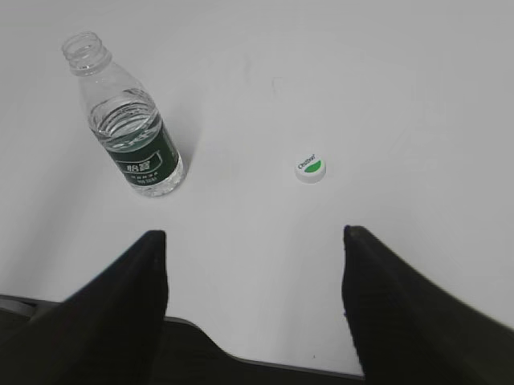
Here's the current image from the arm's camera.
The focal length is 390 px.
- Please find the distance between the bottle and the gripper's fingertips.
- About 9.6 inches from the bottle.
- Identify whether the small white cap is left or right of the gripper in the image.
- Looks like right.
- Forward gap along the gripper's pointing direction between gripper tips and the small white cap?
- I'd say 10.1 inches.
